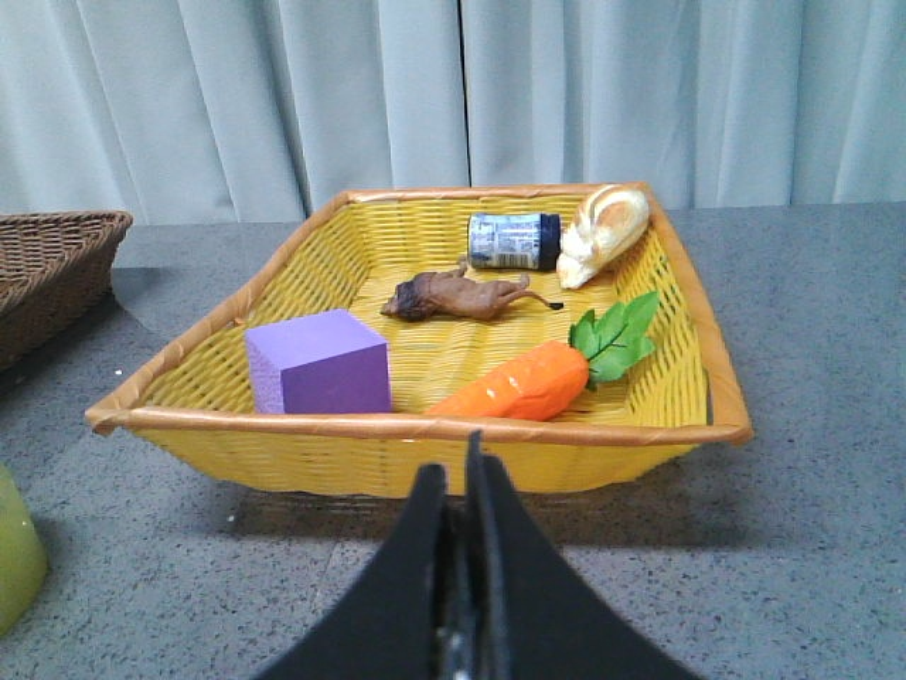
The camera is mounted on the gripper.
what is distance of the bread roll near (602, 233) to the camera
Answer in inches. Just the number. 19.7
Which one is less deep in the scene, the brown toy near (453, 298) or the carrot near (517, 386)? carrot
What's the distance to the can near (514, 241) from the camera position (inches)? Just the number. 23.7
So how long's the bread roll near (602, 233) (inches)? Just the number. 3.5
What's the camera depth reading for the purple block near (317, 361) (inches)? Just the number. 13.2
What distance is there between the brown toy near (453, 298) and the carrot near (517, 386) (inches)? Just the number. 6.9
